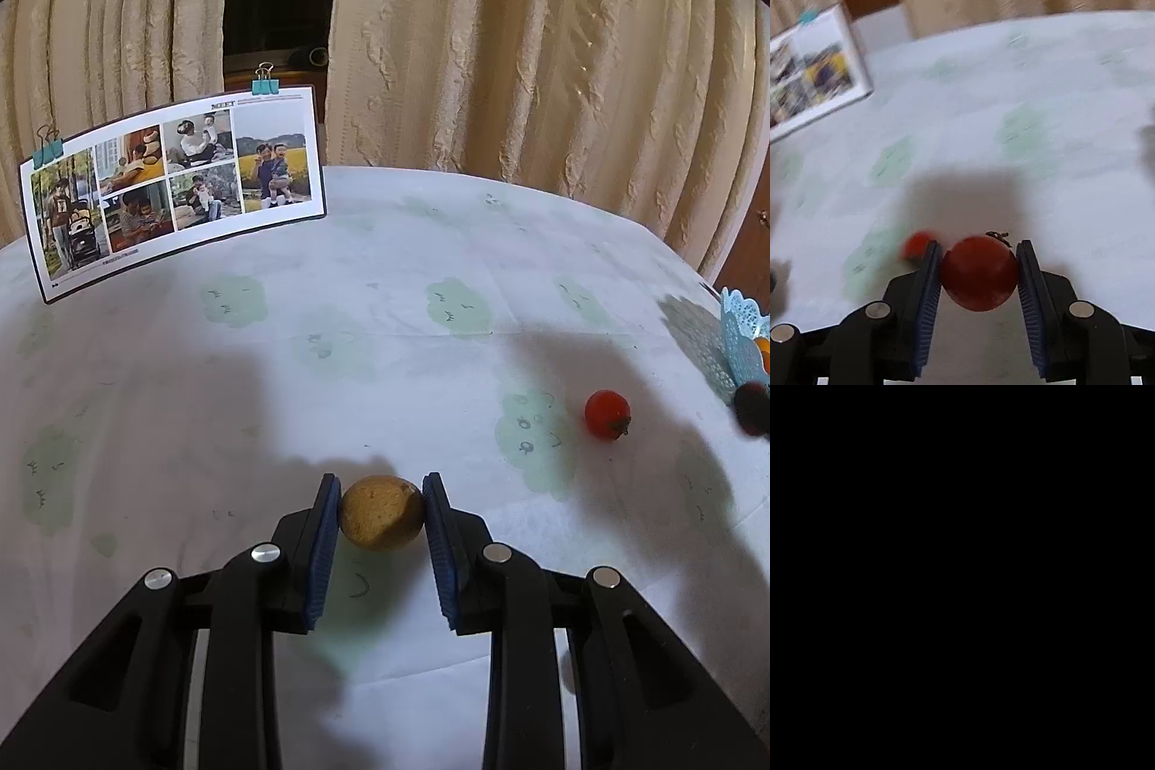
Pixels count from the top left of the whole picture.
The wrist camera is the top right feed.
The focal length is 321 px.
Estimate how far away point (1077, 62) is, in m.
0.352
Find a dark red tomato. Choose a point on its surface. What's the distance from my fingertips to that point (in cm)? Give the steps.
Where the fingertips would meet: pixel (979, 259), depth ≈ 12.9 cm
Dark red tomato: pixel (979, 272), depth ≈ 10.5 cm
Forward = object depth - fingertip depth = 10.5 - 12.9 = -2.4 cm
Right of the fingertips ≈ 0.0 cm
Down from the fingertips ≈ -0.2 cm
Total distance = √(forward² + right² + down²) = √((-2.4)² + 0.0² + (-0.2)²) = 2.4 cm
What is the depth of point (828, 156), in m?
0.337
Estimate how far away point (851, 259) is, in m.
0.220
